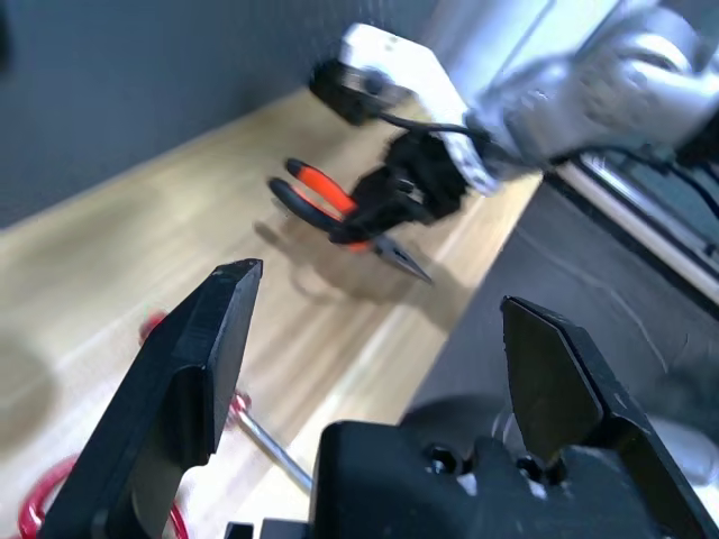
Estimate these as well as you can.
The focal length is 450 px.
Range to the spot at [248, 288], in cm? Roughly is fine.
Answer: Around 11 cm
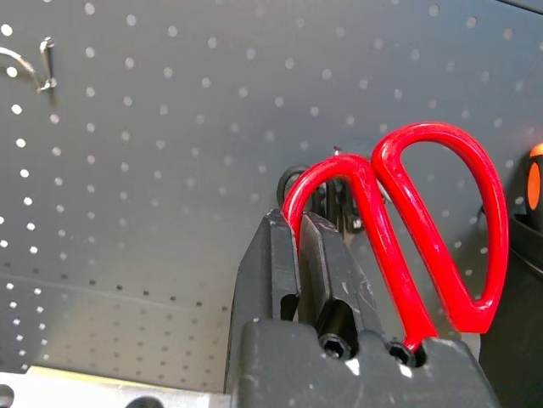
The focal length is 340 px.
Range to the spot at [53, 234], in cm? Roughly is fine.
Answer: Around 26 cm
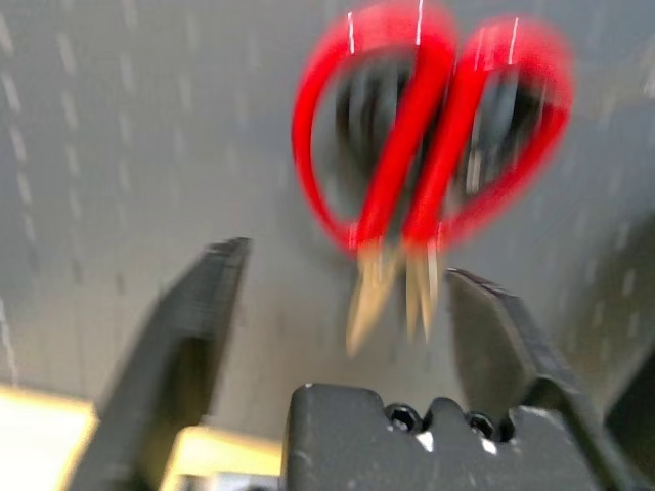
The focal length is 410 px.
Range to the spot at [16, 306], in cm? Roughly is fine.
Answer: Around 24 cm
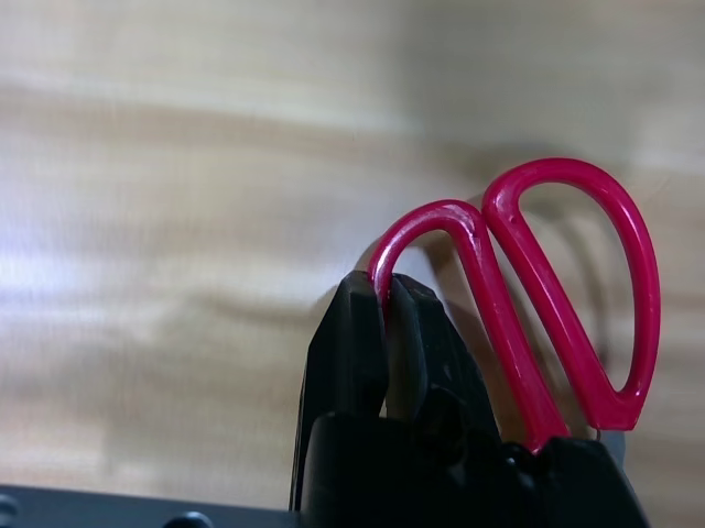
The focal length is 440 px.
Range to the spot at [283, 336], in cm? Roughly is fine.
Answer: Around 13 cm
